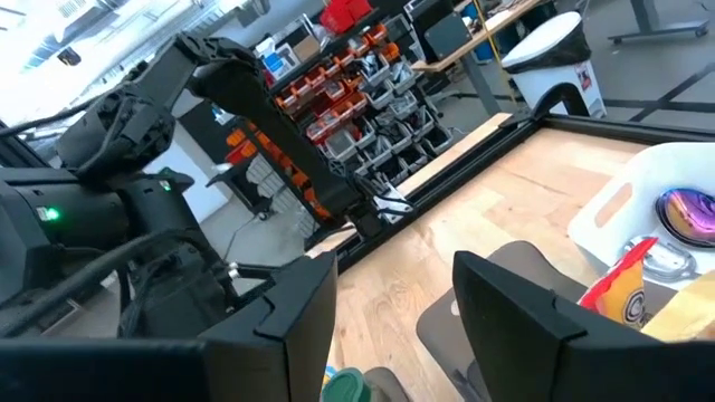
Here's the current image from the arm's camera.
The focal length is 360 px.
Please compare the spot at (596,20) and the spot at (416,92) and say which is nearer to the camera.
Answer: the spot at (416,92)
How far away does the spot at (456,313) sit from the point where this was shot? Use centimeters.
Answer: 36 centimetres
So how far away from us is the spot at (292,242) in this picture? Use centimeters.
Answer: 328 centimetres
